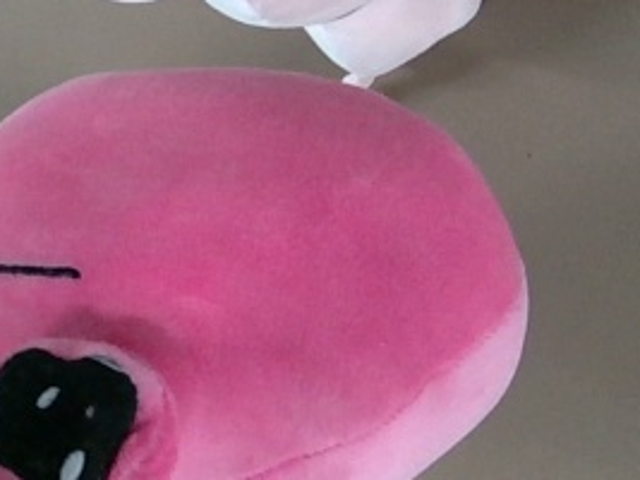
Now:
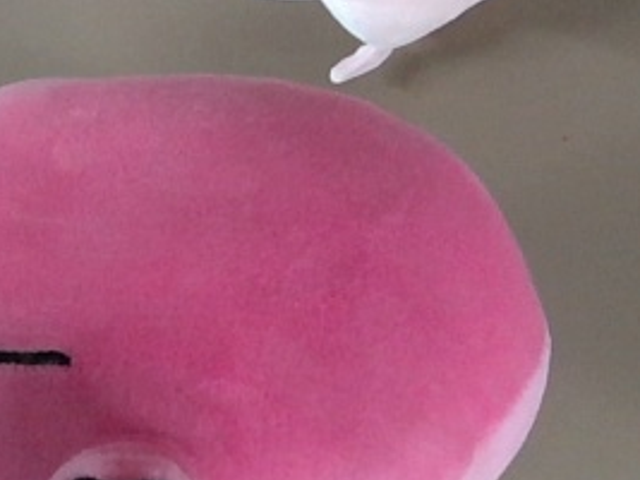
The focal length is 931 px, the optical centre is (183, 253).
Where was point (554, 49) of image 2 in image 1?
[516, 76]
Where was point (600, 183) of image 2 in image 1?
[561, 195]
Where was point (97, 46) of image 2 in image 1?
hidden
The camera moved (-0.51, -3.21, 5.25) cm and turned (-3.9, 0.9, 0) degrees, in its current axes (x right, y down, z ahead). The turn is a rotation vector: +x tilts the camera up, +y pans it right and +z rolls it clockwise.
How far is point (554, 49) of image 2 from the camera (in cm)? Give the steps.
In image 1: (516, 76)
Lens distortion: small
Corrected for the turn = (516, 76) rotated by (3.9, -0.9, 0) degrees = (505, 11)
Disparity in x = 505 - 554 = -49 px
Pixels from centre = 505 - 183 = 322 px
Depth = (focal length × move right - pixels from centre × move ahead) / disparity = (931 × (-0.51) - 322 × 5.25) / (-49) = (-474.81 - 1690.5) / (-49) = -2165.31 / (-49) = 44.2 cm
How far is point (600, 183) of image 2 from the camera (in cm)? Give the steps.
In image 1: (561, 195)
Lens distortion: small
Corrected for the turn = (561, 195) rotated by (3.9, -0.9, 0) degrees = (546, 132)
Disparity in x = 546 - 600 = -54 px
Pixels from centre = 546 - 183 = 363 px
Depth = (focal length × move right - pixels from centre × move ahead) / disparity = (931 × (-0.51) - 363 × 5.25) / (-54) = (-474.81 - 1905.75) / (-54) = -2380.56 / (-54) = 44.1 cm
